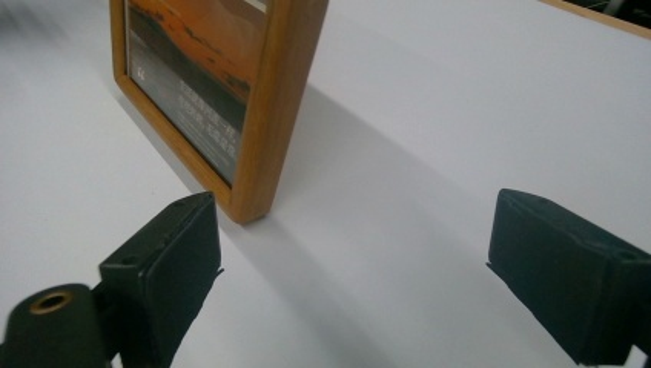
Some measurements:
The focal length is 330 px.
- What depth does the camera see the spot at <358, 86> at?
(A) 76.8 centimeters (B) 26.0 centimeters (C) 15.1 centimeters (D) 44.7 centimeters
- (B) 26.0 centimeters
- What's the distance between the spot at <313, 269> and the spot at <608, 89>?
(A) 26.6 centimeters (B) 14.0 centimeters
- (A) 26.6 centimeters
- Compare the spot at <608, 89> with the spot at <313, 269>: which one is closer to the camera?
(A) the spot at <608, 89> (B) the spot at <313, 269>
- (B) the spot at <313, 269>
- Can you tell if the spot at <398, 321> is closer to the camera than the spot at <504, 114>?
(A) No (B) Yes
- (B) Yes
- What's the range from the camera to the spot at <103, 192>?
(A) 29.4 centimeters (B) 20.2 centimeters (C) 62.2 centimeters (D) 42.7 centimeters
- (B) 20.2 centimeters
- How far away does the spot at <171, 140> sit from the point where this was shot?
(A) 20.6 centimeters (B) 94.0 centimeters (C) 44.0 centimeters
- (A) 20.6 centimeters
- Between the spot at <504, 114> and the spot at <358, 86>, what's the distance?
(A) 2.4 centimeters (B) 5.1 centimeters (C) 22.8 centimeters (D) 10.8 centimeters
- (D) 10.8 centimeters
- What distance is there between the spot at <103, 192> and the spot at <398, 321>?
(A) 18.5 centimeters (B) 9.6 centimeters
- (A) 18.5 centimeters
